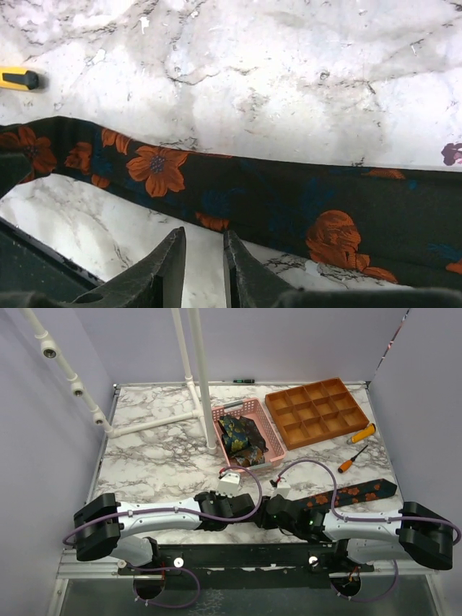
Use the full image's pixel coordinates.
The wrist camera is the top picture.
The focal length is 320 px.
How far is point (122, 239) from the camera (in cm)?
21.8
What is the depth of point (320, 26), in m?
0.139
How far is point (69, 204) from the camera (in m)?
0.241
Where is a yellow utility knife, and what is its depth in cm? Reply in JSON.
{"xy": [5, 76], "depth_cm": 24.1}
